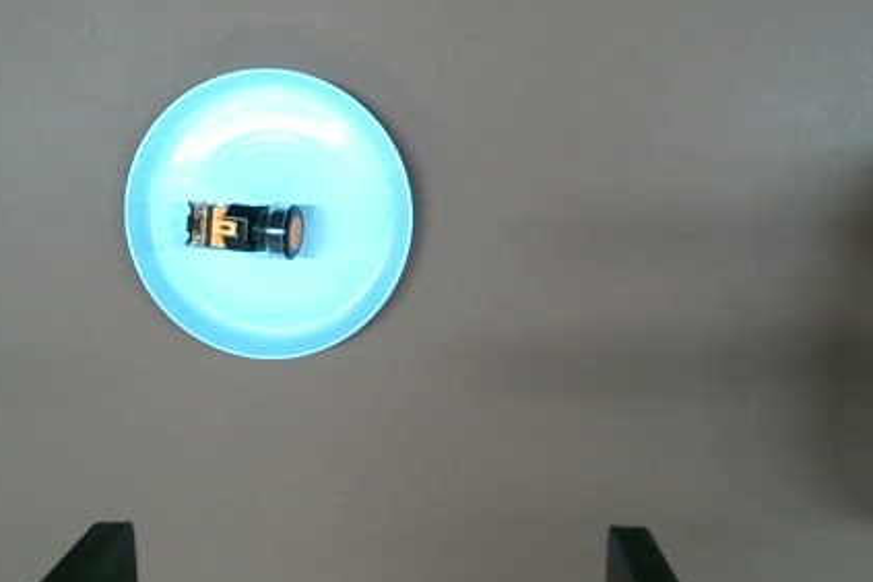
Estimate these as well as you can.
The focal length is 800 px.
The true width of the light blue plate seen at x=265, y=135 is 19 cm.
